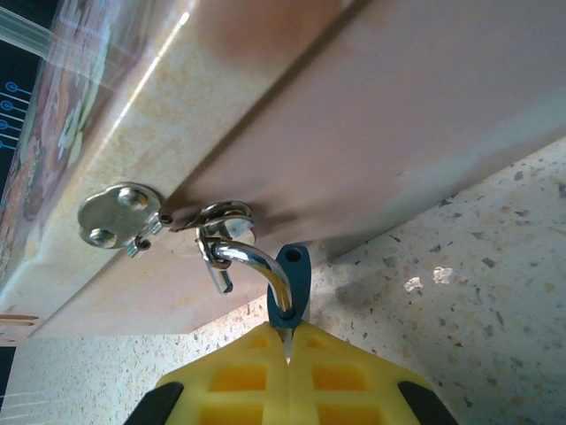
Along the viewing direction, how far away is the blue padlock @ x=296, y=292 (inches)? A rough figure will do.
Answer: 4 inches, roughly.
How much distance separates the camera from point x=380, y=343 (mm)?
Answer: The depth is 103 millimetres.
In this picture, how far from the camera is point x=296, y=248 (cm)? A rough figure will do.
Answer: Approximately 10 centimetres.
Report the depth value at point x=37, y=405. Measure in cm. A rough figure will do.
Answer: Close to 38 centimetres.
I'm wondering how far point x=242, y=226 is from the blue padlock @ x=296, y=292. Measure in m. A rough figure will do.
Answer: Around 0.03 metres.
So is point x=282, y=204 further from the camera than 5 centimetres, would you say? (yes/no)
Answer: yes
